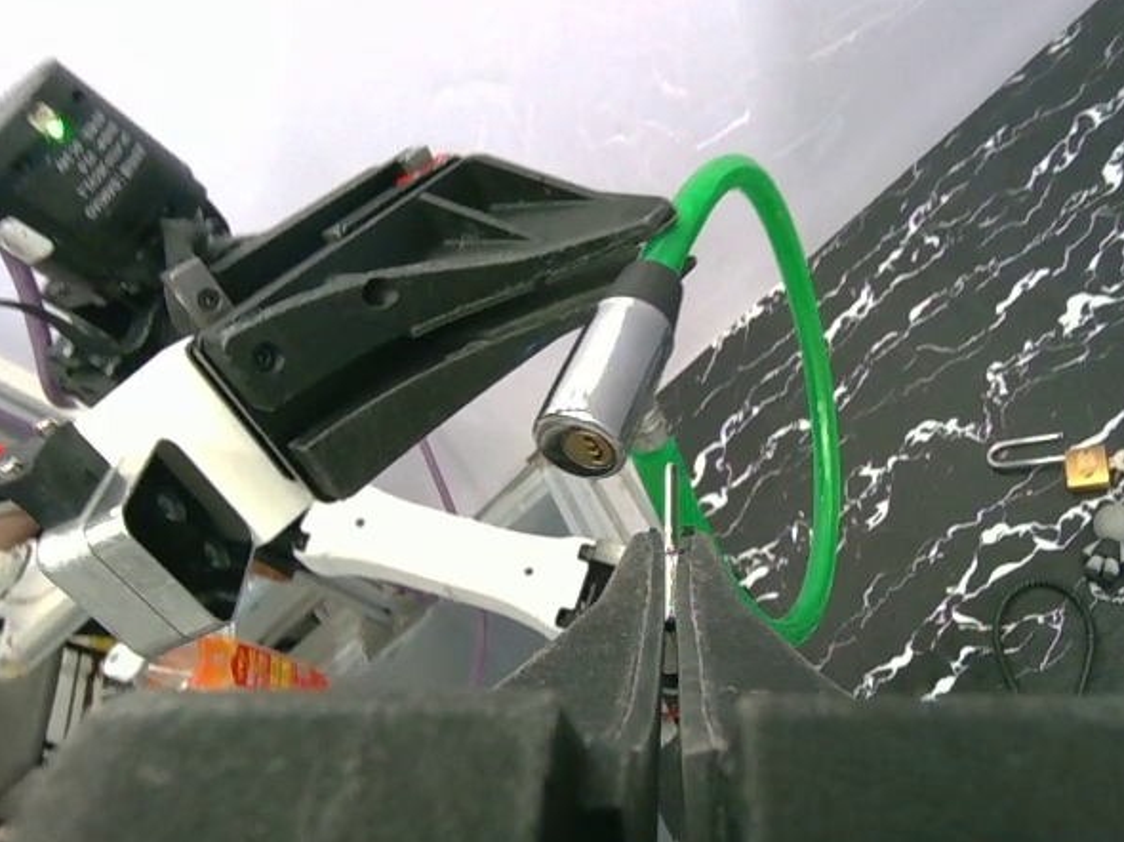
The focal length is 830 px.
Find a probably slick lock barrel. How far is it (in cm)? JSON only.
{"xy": [601, 395], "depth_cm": 17.6}
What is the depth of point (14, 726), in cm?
192.8
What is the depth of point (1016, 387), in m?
0.622
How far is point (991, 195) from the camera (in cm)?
73.4
